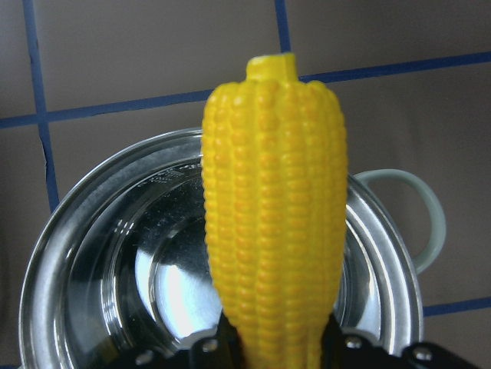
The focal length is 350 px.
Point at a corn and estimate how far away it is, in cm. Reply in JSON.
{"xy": [275, 161], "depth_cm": 10.3}
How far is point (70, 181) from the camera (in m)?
0.336
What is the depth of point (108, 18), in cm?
34.1
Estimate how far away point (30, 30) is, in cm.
34.0
